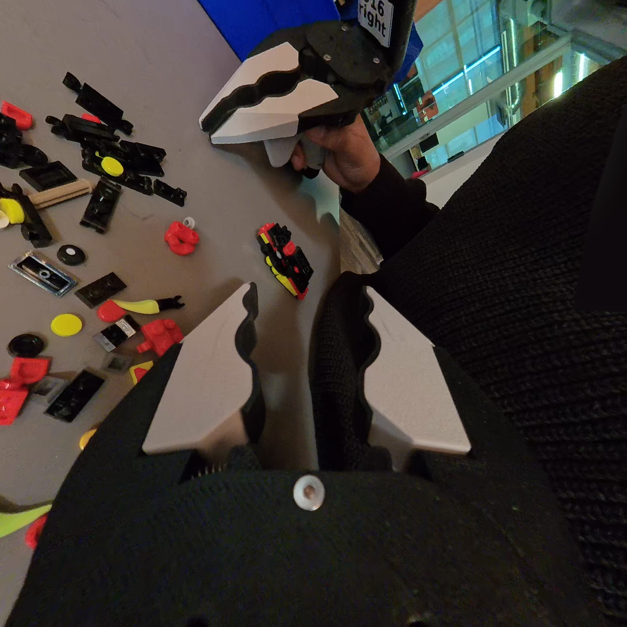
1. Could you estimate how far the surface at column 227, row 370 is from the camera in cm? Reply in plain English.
8.2 centimeters from the camera.
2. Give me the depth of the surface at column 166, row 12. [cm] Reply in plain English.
I'd estimate 19.9 centimeters.
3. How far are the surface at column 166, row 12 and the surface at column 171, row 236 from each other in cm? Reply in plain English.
It comes to 20.0 centimeters.
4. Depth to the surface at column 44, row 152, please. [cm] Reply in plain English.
10.7 centimeters or so.
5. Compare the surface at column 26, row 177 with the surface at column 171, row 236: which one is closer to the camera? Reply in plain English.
Should be the surface at column 26, row 177.
